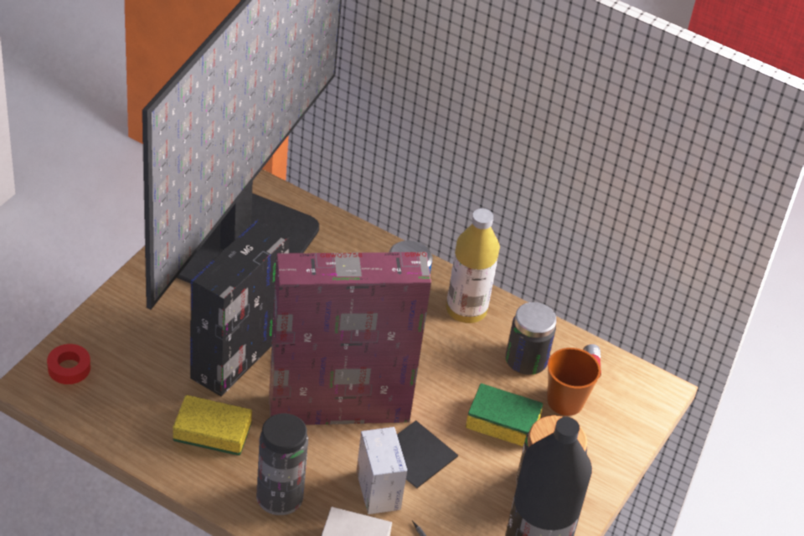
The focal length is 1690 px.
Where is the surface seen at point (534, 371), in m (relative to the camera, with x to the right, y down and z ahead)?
(0.198, 0.154, 2.523)

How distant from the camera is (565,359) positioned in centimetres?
248.6

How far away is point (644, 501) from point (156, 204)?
3.989ft

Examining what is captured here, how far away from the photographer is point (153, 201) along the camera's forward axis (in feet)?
7.309

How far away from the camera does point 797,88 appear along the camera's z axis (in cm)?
233.8

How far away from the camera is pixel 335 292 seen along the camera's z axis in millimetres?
2233

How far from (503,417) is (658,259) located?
1.386 ft

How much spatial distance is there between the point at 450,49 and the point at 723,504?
118.4cm

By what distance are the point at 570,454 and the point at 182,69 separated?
0.692 metres

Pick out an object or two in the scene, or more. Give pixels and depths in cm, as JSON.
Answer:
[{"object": "jar", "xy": [281, 464], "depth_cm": 222.7}, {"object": "tile", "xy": [423, 453], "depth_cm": 240.7}]

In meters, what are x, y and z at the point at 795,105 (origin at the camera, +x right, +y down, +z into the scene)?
(0.547, -0.226, 2.358)

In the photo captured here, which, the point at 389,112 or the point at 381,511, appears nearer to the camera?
the point at 381,511

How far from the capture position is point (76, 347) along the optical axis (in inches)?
97.06

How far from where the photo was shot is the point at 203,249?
263.9 cm

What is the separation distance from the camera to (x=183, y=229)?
2367 mm

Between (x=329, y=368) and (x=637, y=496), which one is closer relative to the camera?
(x=329, y=368)

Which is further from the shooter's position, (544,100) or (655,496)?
(655,496)

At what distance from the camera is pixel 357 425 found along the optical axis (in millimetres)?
2438
